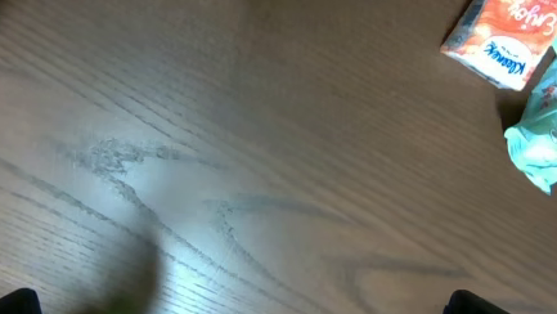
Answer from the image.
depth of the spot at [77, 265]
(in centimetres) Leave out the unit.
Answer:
31.2
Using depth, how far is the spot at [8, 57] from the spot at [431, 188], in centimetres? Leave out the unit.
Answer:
31.8
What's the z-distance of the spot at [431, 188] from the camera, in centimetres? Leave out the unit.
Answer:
32.8
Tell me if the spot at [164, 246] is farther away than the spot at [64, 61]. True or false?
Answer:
true
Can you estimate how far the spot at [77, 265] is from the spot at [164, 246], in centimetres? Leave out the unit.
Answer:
7.0
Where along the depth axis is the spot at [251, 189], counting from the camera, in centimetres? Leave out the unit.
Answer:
31.2
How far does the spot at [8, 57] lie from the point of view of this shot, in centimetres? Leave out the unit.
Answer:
26.7
